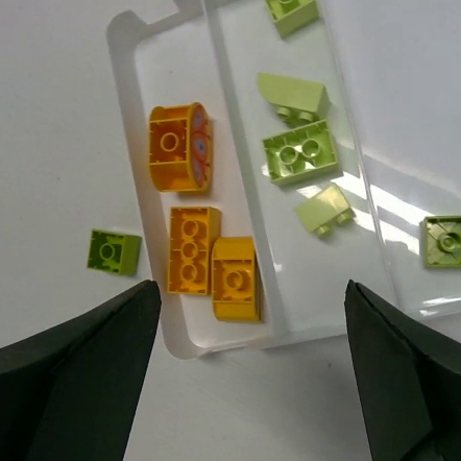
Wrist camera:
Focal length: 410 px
Q: Seen in this image, does the lime green lego located at column 115, row 250 lie left or right of the gripper?
A: left
Q: Is the yellow-orange lego located at column 179, row 129 positioned right of where the gripper is?
A: no
Q: Compared to the lime green lego located at column 115, row 250, which way vertically is the yellow-orange lego located at column 179, row 129 in the image, down or up?
A: up
